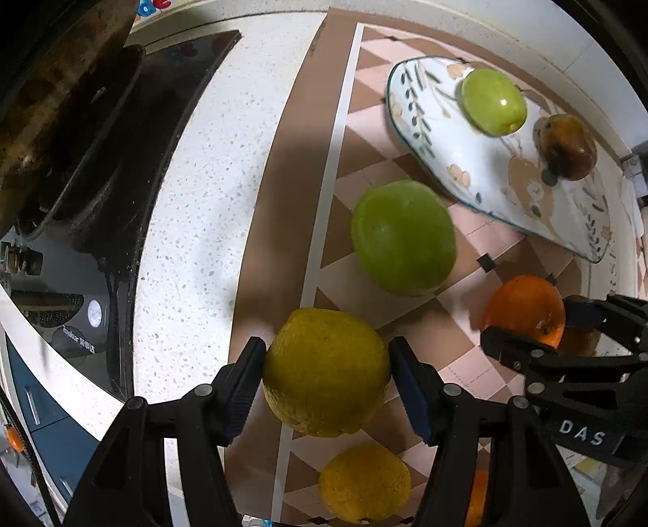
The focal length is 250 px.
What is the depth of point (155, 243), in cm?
15.6
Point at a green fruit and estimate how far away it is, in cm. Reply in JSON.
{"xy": [401, 226], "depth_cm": 10.6}
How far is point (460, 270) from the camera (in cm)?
15.2
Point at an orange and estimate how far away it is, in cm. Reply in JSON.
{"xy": [527, 306], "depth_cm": 10.8}
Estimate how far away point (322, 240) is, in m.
0.154
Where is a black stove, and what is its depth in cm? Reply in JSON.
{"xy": [140, 127], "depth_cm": 15.9}
